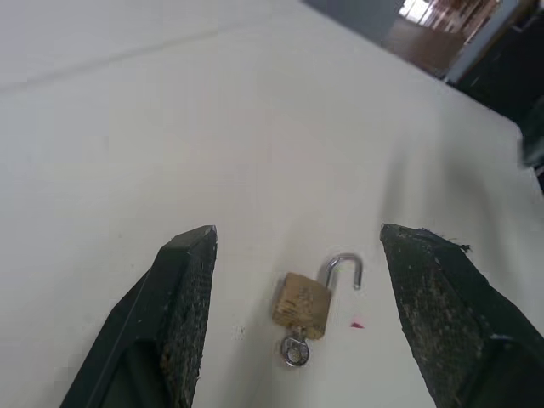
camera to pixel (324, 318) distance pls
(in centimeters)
15.1 centimeters
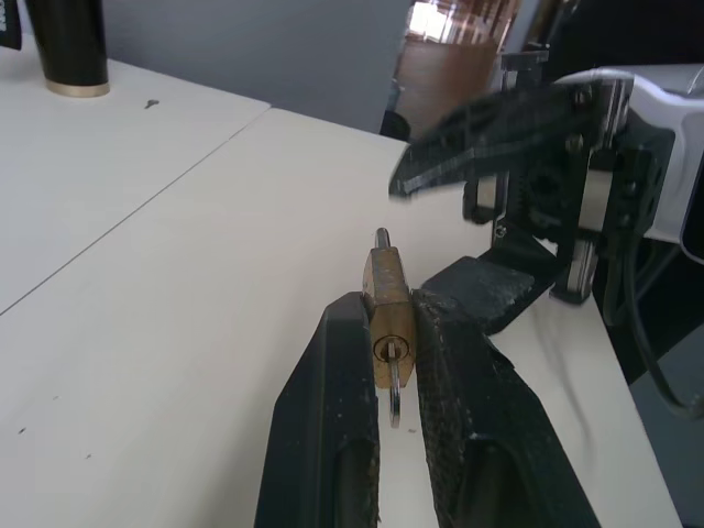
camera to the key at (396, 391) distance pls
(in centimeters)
9.2 centimeters
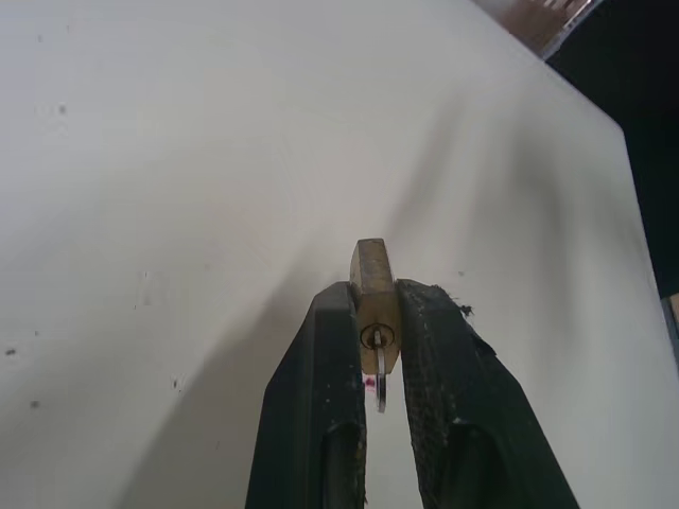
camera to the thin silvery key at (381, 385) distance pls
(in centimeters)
9.6 centimeters
